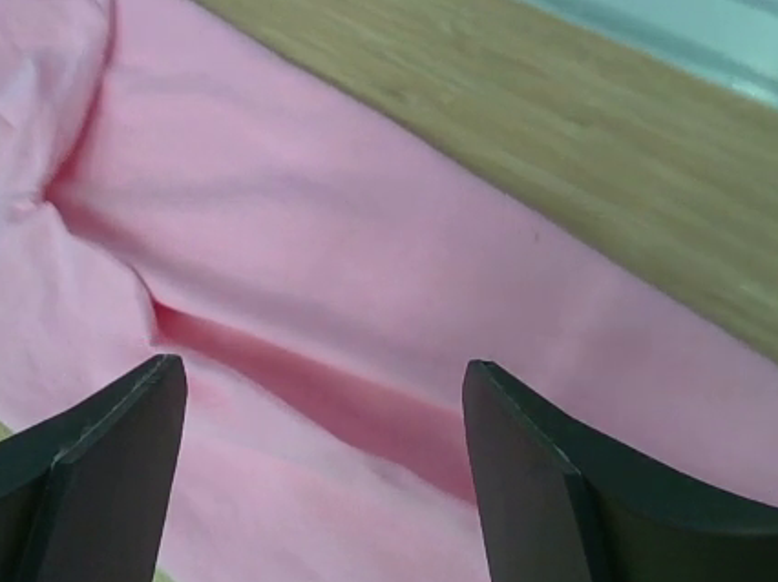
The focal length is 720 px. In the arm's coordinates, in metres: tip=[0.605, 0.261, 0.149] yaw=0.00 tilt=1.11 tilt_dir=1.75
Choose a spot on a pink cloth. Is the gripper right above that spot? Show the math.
Pink cloth: at (88, 183)
Going straight down, the gripper lands at: (433, 402)
Error right in the picture ≈ -0.156 m
Error up in the picture ≈ 0.099 m
Picture right, in the arm's axes = (cos(yaw), sin(yaw)) = (cos(0.00), sin(0.00)) = (1.000, 0.000)
Picture up, in the arm's axes = (-sin(yaw), cos(yaw)) = (0.000, 1.000)
Move = error right × picture right + error up × picture up = -0.156 × (1.000, 0.000) + 0.099 × (0.000, 1.000) = (-0.156, 0.099) m
New position = tip + move = (0.605, 0.261) + (-0.156, 0.099) = (0.449, 0.360) m
Length of the move = √((-0.156)² + 0.099²) = 0.185 m
Lined up (within 0.02 m)? 0.185 ≥ 0.02, so no
